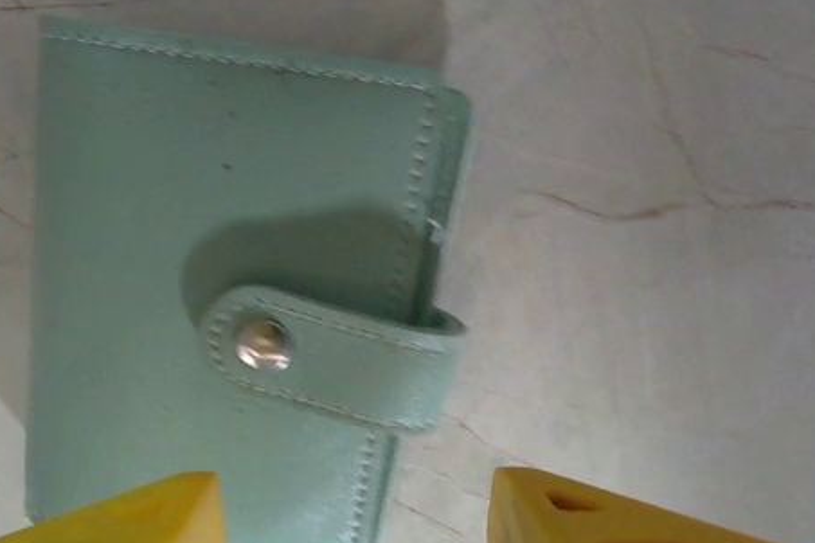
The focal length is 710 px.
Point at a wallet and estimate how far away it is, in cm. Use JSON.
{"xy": [245, 204], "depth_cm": 12.6}
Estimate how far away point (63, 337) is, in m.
0.14
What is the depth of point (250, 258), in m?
0.13
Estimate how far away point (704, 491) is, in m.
0.15
